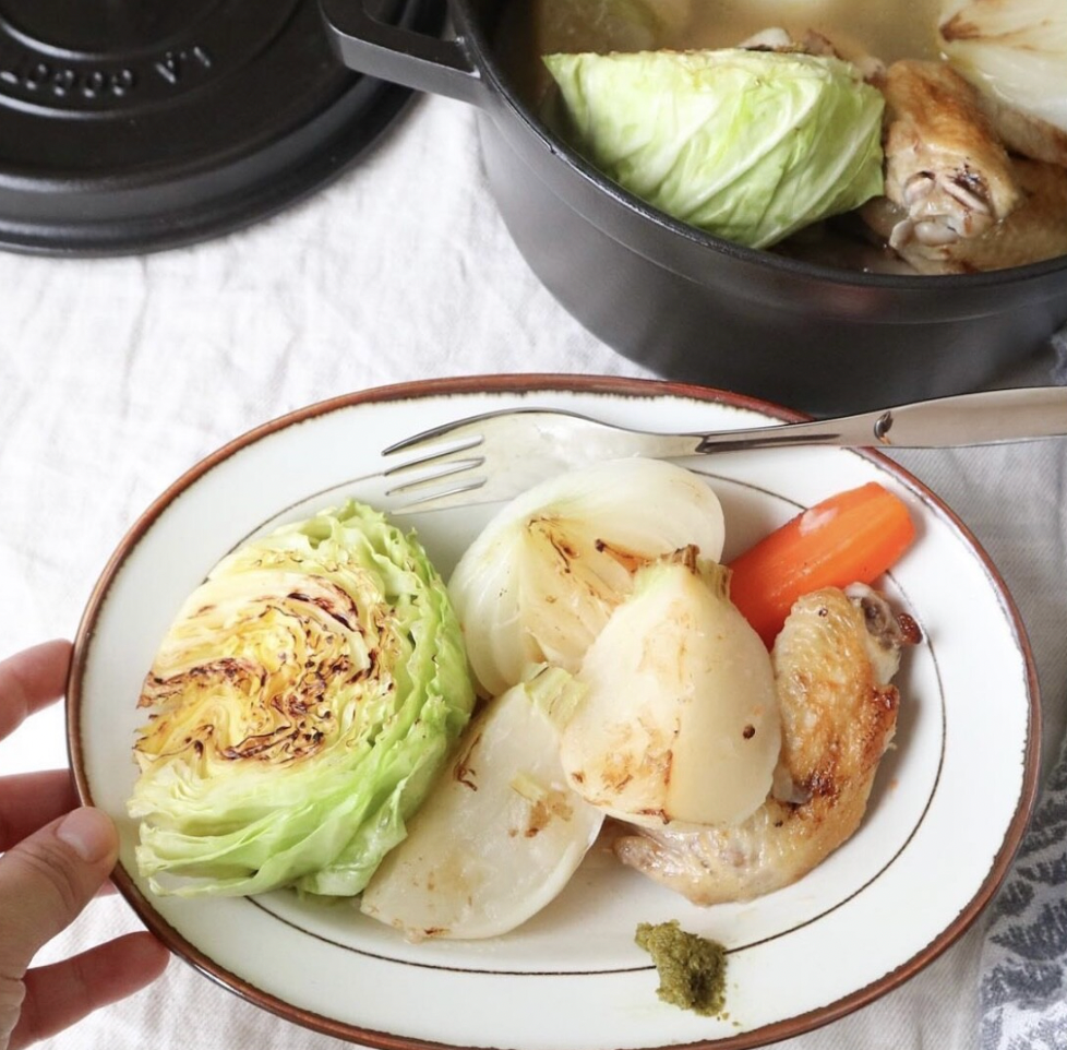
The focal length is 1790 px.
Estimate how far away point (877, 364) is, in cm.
50.4
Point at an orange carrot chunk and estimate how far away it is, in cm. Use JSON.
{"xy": [819, 553], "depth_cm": 48.1}
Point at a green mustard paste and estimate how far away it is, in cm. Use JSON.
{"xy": [686, 967], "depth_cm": 44.5}
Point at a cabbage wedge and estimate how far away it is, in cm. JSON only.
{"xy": [299, 712], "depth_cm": 46.1}
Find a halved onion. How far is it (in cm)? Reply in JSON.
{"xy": [573, 561], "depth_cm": 46.9}
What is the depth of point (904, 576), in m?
0.487
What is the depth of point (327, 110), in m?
0.582
